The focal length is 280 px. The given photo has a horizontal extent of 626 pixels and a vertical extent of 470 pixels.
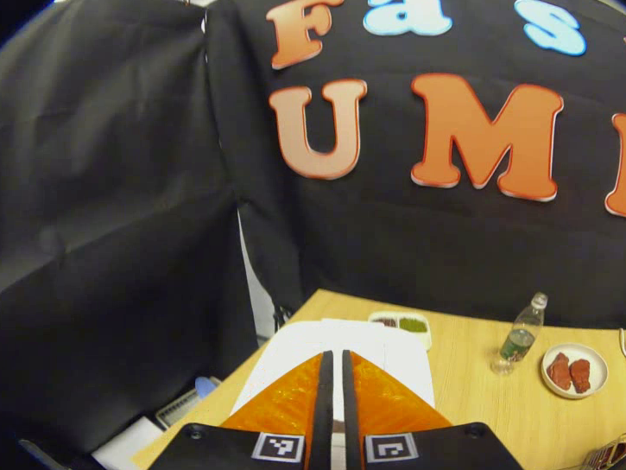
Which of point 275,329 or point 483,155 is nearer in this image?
point 483,155

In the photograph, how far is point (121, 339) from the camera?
0.65 metres

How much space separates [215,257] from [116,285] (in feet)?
1.41

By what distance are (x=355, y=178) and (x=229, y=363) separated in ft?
3.82

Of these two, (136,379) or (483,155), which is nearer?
(483,155)

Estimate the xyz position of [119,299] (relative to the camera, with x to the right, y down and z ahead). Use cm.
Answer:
(-56.0, 20.2, 63.2)

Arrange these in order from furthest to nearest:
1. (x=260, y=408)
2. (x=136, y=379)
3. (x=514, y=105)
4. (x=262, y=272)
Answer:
(x=262, y=272)
(x=136, y=379)
(x=514, y=105)
(x=260, y=408)

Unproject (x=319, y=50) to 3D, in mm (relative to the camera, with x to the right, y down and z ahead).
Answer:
(6, -622, 649)

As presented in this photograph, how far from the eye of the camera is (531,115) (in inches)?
16.21

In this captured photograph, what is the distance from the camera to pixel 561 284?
1.630ft

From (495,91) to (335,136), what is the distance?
456mm

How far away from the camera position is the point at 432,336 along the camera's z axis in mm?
598

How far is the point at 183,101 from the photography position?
2.558 feet

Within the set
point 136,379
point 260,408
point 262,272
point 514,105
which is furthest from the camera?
point 262,272

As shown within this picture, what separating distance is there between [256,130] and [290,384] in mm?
978

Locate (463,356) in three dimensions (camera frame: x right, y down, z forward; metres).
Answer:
(0.339, 0.315, 0.506)

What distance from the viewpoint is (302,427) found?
2.87 inches

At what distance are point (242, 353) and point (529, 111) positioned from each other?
62.85 inches

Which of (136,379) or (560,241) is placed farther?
(136,379)

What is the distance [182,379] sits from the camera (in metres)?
0.92

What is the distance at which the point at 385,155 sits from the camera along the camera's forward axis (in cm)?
66.7

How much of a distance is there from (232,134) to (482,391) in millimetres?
1149

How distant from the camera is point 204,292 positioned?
38.40 inches
